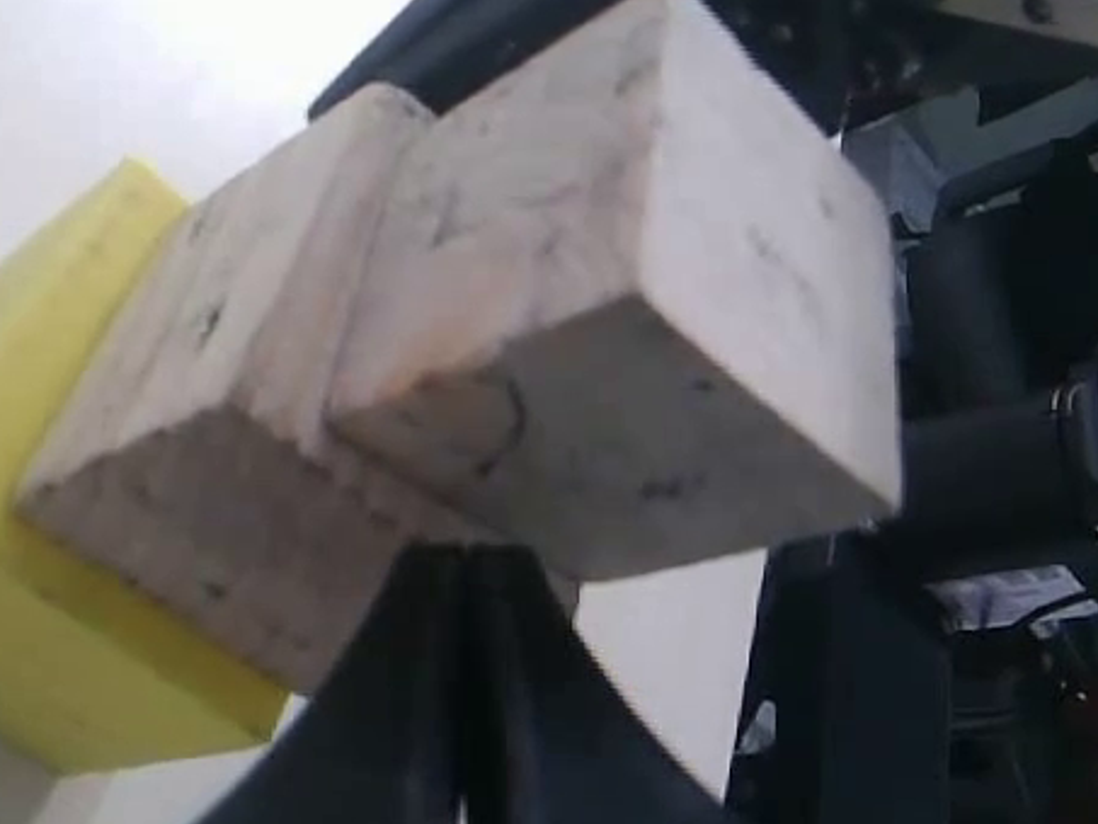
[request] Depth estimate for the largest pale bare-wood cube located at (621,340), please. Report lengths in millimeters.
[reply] 94 mm.
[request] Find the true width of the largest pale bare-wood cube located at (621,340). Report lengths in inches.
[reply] 2.1 in.
